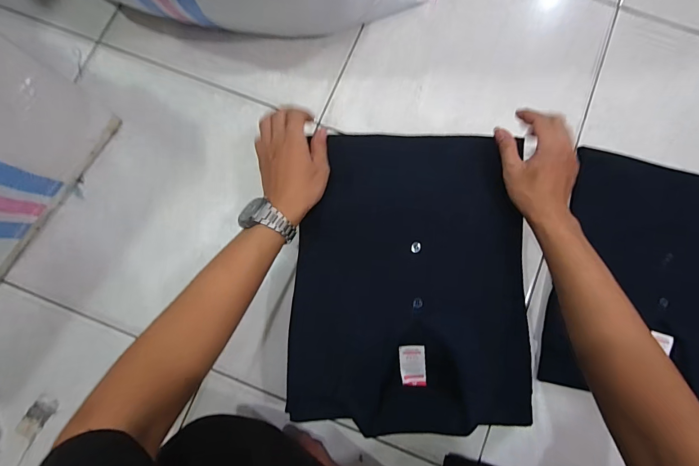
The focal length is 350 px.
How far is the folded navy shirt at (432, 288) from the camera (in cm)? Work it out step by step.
Edge pixels: (408, 137), (408, 432)
Physical size ≈ 37.5 cm
Apparent size = 432 − 137 = 295 px
Depth = focal length × physical size / apparent size = 350 × 37.5 / 295 = 44.5 cm
